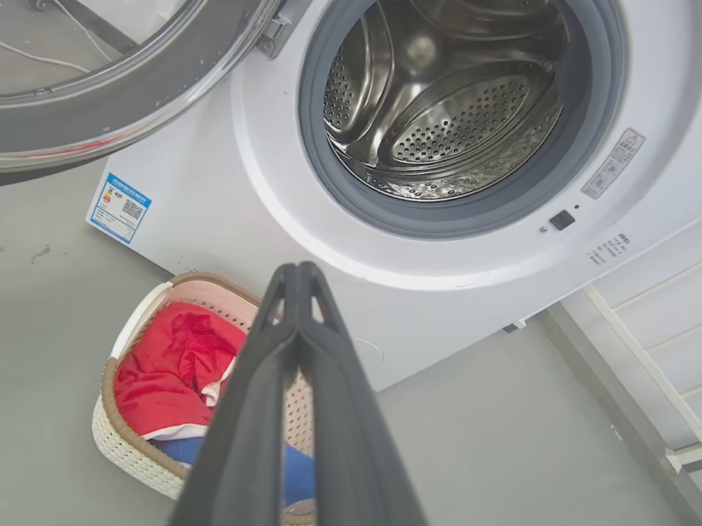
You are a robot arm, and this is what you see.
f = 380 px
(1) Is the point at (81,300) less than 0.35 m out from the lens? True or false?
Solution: False
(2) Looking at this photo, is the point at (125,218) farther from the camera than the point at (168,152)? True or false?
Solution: True
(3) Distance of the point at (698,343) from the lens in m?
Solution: Roughly 1.70 m
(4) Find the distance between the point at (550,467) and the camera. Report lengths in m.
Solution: Roughly 1.08 m
